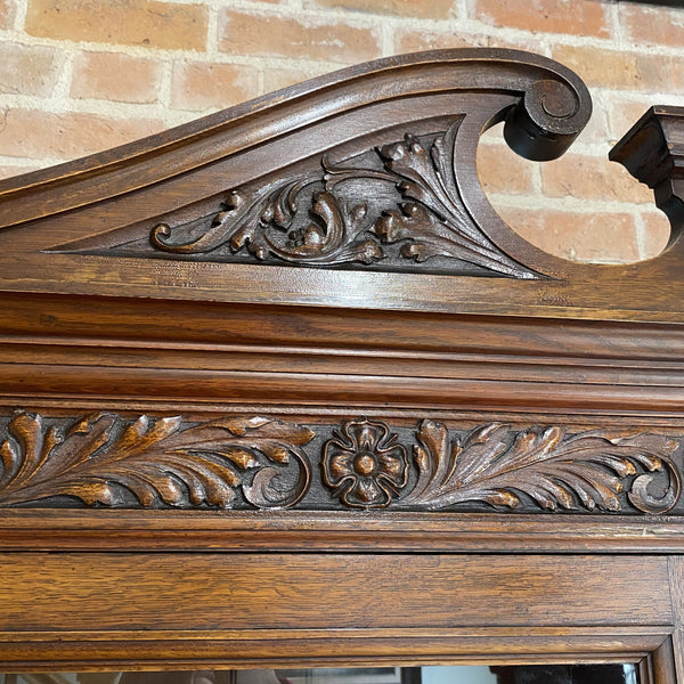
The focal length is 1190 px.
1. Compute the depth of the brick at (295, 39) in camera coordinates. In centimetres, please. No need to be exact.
roughly 158 centimeters
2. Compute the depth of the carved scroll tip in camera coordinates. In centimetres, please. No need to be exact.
roughly 111 centimeters
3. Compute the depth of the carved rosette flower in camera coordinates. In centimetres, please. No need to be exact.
roughly 108 centimeters
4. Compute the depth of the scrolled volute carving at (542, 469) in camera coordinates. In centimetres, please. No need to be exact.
roughly 111 centimeters
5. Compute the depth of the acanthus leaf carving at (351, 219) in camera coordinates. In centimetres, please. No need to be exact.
roughly 109 centimeters
